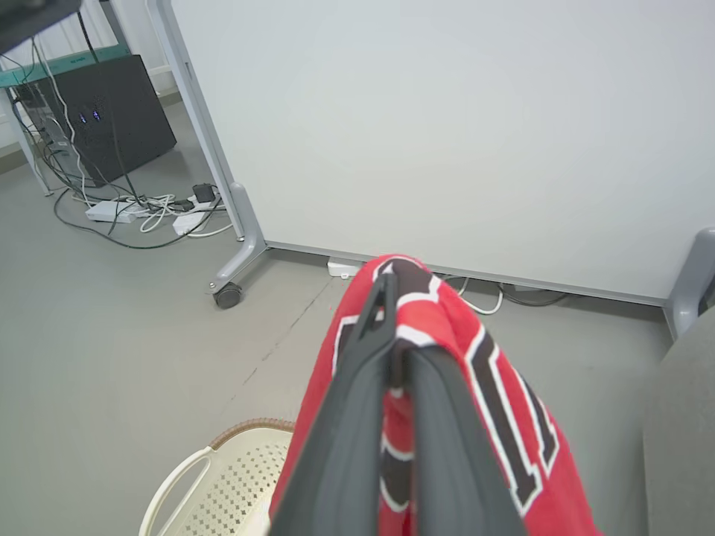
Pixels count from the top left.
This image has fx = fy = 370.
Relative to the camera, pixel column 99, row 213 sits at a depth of 144.4 centimetres.
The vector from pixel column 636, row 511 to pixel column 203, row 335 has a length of 86.0 centimetres.
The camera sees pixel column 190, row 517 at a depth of 44.9 centimetres.
